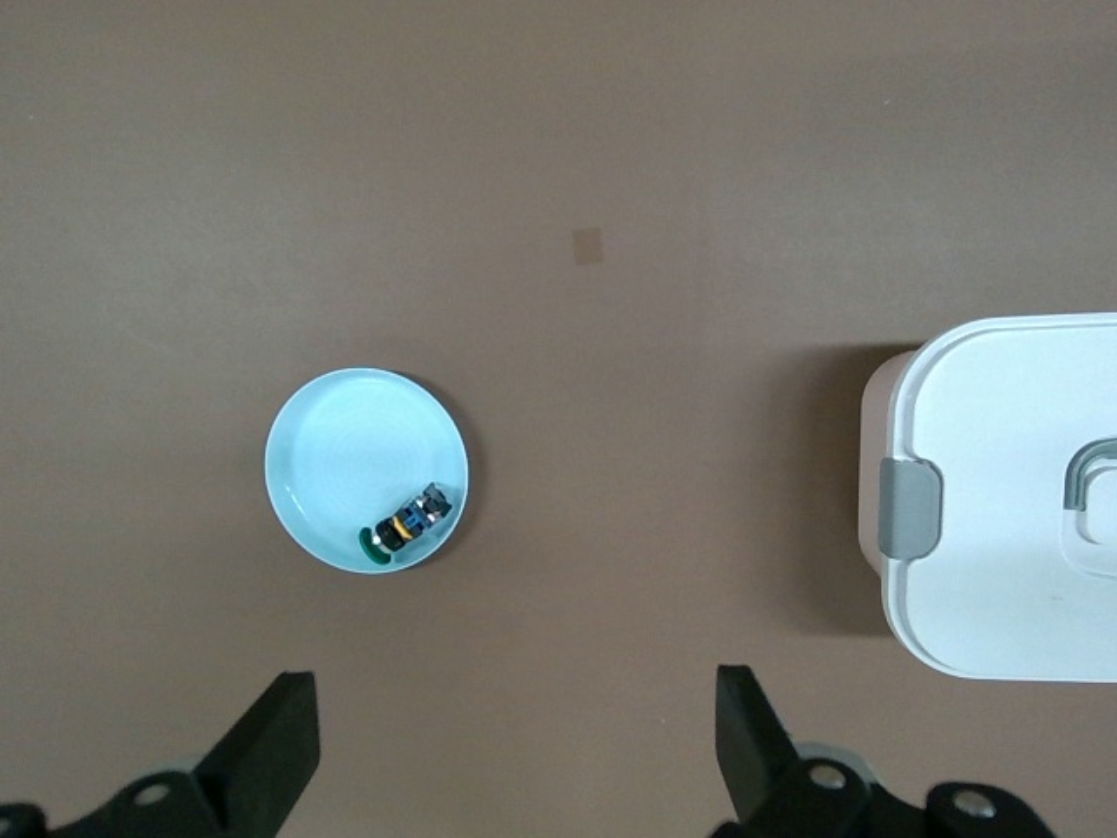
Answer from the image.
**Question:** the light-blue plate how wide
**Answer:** Approx. 18.2 centimetres

